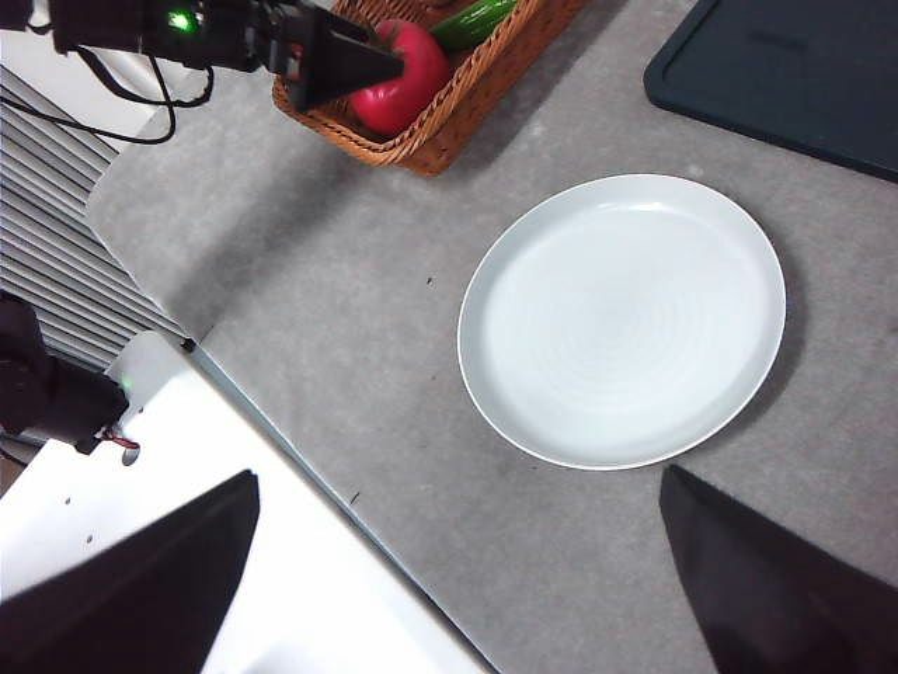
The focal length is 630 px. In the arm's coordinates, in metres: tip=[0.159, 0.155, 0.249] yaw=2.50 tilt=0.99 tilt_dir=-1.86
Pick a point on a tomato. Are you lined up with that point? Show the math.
Tomato: at (387, 106)
Spot straight below the gripper: (682, 621)
Error right in the image ≈ -0.142 m
Error up in the image ≈ 0.352 m
Image right, in the arm's axes = (cos(yaw), sin(yaw)) = (cos(2.50), sin(2.50)) = (-0.801, 0.598)
Image up, in the arm's axes = (-sin(yaw), cos(yaw)) = (-0.598, -0.801)
Move = error right × image right + error up × image up = -0.142 × (-0.801, 0.598) + 0.352 × (-0.598, -0.801) = (-0.097, -0.367) m
New position = tip + move = (0.159, 0.155) + (-0.097, -0.367) = (0.062, -0.212) m
Length of the move = √((-0.097)² + (-0.367)²) = 0.380 m
Lined up (within 0.02 m)? 0.380 ≥ 0.02, so no
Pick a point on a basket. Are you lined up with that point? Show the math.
Basket: at (487, 70)
Spot straight below the gripper: (682, 621)
Error right in the image ≈ -0.064 m
Error up in the image ≈ 0.358 m
Image right, in the arm's axes = (cos(yaw), sin(yaw)) = (cos(2.50), sin(2.50)) = (-0.801, 0.598)
Image up, in the arm's axes = (-sin(yaw), cos(yaw)) = (-0.598, -0.801)
Move = error right × image right + error up × image up = -0.064 × (-0.801, 0.598) + 0.358 × (-0.598, -0.801) = (-0.163, -0.325) m
New position = tip + move = (0.159, 0.155) + (-0.163, -0.325) = (-0.004, -0.170) m
Length of the move = √((-0.163)² + (-0.325)²) = 0.364 m
Lined up (within 0.02 m)? 0.364 ≥ 0.02, so no
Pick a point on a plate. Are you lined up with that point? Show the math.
Plate: at (622, 322)
Spot straight below the gripper: (682, 621)
Error right in the image ≈ -0.005 m
Error up in the image ≈ 0.159 m
Image right, in the arm's axes = (cos(yaw), sin(yaw)) = (cos(2.50), sin(2.50)) = (-0.801, 0.598)
Image up, in the arm's axes = (-sin(yaw), cos(yaw)) = (-0.598, -0.801)
Move = error right × image right + error up × image up = -0.005 × (-0.801, 0.598) + 0.159 × (-0.598, -0.801) = (-0.091, -0.130) m
New position = tip + move = (0.159, 0.155) + (-0.091, -0.130) = (0.068, 0.025) m
Length of the move = √((-0.091)² + (-0.130)²) = 0.159 m
Lined up (within 0.02 m)? 0.159 ≥ 0.02, so no
